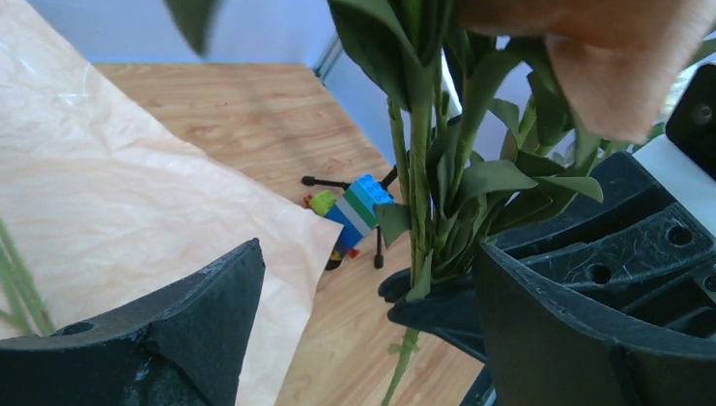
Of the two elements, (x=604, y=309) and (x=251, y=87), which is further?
(x=251, y=87)

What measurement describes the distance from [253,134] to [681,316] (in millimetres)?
645

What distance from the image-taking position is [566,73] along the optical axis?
0.065m

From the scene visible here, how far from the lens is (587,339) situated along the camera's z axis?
2.77 inches

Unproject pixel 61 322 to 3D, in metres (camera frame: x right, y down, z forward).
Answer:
(-0.275, 0.111, 0.393)

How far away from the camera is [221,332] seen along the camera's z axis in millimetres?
106

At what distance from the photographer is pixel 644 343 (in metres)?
0.065

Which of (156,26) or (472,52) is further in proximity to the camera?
(156,26)

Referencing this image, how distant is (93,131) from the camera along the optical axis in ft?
1.706

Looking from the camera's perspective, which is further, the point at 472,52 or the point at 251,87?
the point at 251,87

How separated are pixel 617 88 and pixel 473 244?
0.090 m

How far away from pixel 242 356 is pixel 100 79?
0.532 m

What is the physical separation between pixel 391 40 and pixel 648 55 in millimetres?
45

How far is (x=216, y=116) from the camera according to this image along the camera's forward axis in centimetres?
68.4

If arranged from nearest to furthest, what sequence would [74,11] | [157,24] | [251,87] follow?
[74,11]
[157,24]
[251,87]

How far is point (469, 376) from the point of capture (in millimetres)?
637

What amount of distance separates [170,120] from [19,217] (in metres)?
0.247

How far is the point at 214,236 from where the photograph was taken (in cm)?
53.6

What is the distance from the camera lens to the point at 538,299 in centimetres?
9.3

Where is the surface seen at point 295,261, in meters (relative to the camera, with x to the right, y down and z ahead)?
(-0.085, 0.080, 0.574)

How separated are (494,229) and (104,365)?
4.77 inches

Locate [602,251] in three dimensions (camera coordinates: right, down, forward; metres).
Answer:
(0.095, 0.019, 0.159)

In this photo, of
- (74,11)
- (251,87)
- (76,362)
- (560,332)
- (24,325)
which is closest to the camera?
(76,362)
